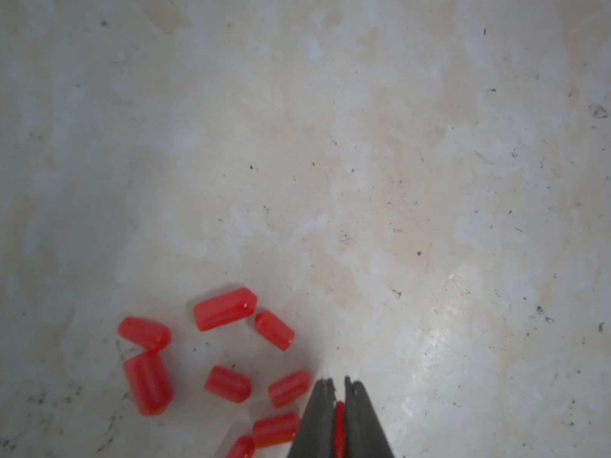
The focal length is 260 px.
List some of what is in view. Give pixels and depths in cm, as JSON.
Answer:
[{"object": "marbled tabletop", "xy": [393, 178], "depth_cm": 11.7}, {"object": "red sleeve", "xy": [340, 426], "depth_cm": 7.6}]

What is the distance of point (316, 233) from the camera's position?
0.11m

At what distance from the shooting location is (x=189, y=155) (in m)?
0.11

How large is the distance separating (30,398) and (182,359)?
5.6cm

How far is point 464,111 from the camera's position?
0.392ft

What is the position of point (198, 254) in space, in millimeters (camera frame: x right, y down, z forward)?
(-44, 11, 112)

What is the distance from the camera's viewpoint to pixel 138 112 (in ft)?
0.38

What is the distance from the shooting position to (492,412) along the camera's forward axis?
4.37 inches

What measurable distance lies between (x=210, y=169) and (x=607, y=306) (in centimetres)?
20.4

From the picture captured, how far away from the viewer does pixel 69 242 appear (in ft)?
0.36

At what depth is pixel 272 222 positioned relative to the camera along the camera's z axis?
11.4cm

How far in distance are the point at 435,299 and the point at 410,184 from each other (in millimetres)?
51

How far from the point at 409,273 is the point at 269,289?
64mm

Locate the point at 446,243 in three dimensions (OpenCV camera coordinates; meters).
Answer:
(0.067, 0.007, 0.115)

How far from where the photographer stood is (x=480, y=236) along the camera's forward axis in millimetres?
116
